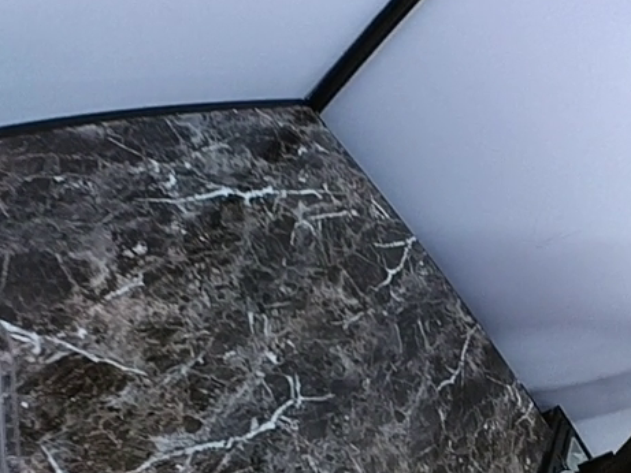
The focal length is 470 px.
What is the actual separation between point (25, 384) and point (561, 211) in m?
0.731

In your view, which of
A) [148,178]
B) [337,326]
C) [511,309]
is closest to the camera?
[148,178]

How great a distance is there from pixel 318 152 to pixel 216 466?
506 mm

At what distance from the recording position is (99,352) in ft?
1.118

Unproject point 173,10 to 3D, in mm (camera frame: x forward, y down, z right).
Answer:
(464, -252, -155)

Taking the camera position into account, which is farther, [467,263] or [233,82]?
[467,263]

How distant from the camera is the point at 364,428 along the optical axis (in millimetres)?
457

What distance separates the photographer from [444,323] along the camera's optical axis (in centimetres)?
65.9

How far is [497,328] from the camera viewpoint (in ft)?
2.550

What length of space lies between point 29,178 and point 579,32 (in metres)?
0.745

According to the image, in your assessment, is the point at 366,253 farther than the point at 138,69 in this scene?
Yes

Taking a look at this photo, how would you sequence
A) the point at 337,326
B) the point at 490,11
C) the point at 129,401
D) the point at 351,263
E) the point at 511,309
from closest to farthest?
1. the point at 129,401
2. the point at 337,326
3. the point at 351,263
4. the point at 490,11
5. the point at 511,309

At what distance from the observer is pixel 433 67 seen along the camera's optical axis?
0.746m

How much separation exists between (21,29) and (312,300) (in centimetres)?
41.6

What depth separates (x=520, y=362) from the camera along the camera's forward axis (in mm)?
762

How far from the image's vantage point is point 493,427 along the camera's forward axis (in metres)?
0.587

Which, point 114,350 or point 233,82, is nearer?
point 114,350

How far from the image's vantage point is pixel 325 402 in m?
0.448

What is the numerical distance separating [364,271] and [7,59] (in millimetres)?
490

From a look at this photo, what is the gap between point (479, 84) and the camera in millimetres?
707

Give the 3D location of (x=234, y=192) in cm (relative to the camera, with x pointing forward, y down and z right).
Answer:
(55.6, -5.4, -9.6)

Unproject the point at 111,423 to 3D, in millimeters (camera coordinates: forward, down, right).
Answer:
(312, 139, -155)

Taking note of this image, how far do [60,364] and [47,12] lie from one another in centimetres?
31.3
